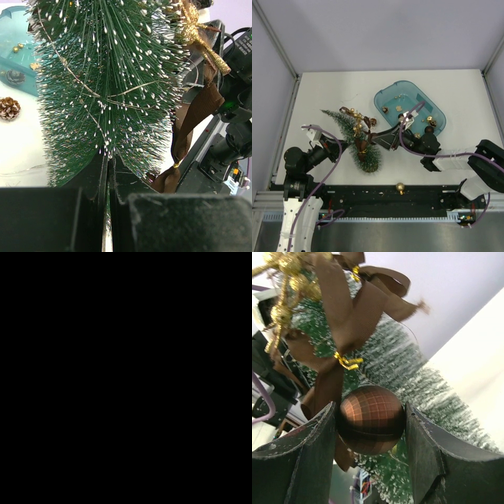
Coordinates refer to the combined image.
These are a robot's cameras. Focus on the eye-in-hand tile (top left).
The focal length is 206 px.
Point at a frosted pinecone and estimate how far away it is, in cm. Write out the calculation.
Position in the image: (8, 107)
Edges: (2, 119), (12, 99)
Size in pixels = √((12 - 2)² + (119 - 99)²) = 22 px
Physical size ≈ 4.2 cm
Depth = focal length · physical size / size in pixels = 206 · 4.2 / 22 = 39.3 cm
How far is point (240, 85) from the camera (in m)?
0.323
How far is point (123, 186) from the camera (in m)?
0.079
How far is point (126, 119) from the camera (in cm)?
13.5
